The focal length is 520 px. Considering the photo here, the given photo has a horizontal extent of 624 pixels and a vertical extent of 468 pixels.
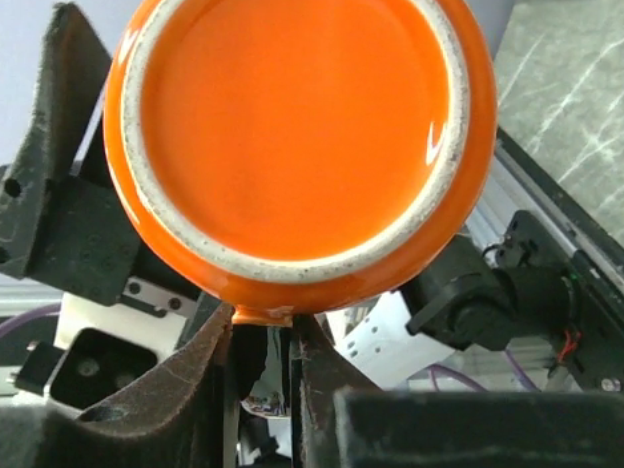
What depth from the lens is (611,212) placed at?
1.413 feet

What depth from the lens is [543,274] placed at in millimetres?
455

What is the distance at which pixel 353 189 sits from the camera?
0.359ft

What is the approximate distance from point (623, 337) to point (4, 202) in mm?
421

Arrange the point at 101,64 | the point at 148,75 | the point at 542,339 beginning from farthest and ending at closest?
1. the point at 542,339
2. the point at 101,64
3. the point at 148,75

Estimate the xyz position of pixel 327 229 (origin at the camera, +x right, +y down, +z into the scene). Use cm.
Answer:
(0.3, -0.1, 10.8)

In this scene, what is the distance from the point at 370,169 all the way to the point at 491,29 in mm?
579

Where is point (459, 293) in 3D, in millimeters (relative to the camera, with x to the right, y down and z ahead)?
(111, 45, 397)

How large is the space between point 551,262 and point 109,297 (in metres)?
0.40

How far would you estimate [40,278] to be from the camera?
222mm

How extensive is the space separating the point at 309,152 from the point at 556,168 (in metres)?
0.45

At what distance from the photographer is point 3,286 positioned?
2.282ft

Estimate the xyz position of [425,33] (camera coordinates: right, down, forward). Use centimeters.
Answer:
(2.3, -4.1, 10.8)

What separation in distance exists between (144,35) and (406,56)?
0.05 m

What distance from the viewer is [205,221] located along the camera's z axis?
106 millimetres

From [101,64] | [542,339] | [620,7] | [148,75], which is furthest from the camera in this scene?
[542,339]

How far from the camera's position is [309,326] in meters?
0.12

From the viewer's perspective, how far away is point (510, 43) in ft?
1.86

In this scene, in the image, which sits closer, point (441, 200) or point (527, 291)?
point (441, 200)

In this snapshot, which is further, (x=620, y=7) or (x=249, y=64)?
(x=620, y=7)

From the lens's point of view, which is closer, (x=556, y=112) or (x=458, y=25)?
(x=458, y=25)

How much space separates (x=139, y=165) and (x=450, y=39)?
0.07m

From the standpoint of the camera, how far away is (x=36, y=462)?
0.099 ft
